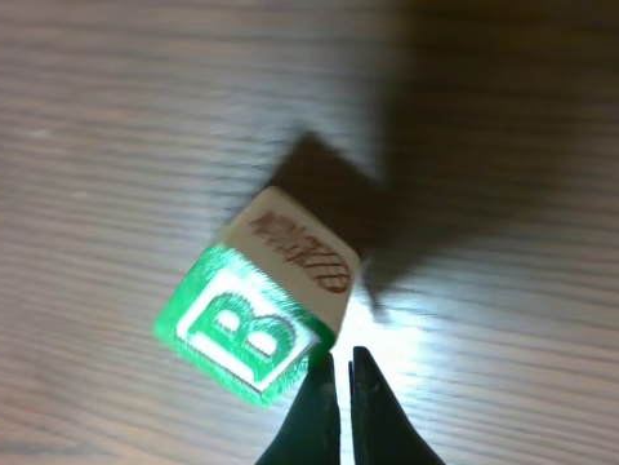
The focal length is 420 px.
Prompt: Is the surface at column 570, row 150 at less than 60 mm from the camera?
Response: no

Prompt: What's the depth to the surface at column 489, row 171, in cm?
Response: 8.8 cm

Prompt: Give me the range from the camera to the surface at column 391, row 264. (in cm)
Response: 10.3 cm

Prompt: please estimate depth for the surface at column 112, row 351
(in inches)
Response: 5.6 in

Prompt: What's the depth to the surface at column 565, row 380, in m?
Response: 0.105 m

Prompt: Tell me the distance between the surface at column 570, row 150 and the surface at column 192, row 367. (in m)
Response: 0.121 m

